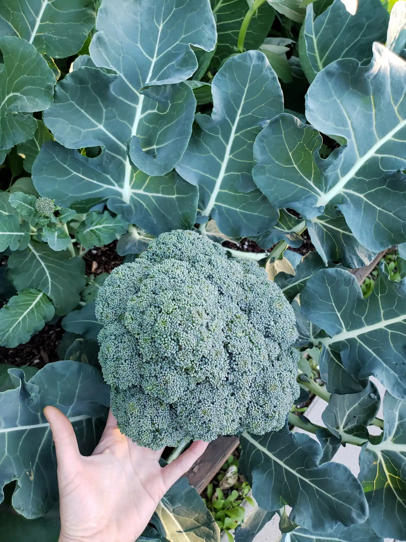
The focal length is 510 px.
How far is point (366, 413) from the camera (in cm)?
54.9
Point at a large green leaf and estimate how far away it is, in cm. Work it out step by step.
Location: (233, 147)
Endpoints: (224, 233), (244, 52)
Size in pixels = √((244 − 224)² + (233 − 52)²) = 182 px
Actual size ≈ 19.2 cm
Depth = focal length × actual size ÷ size in pixels = 510 × 19.2 ÷ 182 = 53.8 cm
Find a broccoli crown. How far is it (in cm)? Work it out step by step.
Location: (195, 343)
Endpoints: (141, 256), (255, 433)
Size in pixels = √((255 − 141)² + (433 − 256)²) = 211 px
Actual size ≈ 19.9 cm
Depth = focal length × actual size ÷ size in pixels = 510 × 19.9 ÷ 211 = 48.1 cm
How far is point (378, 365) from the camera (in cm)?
49.9
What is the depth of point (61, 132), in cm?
50.8
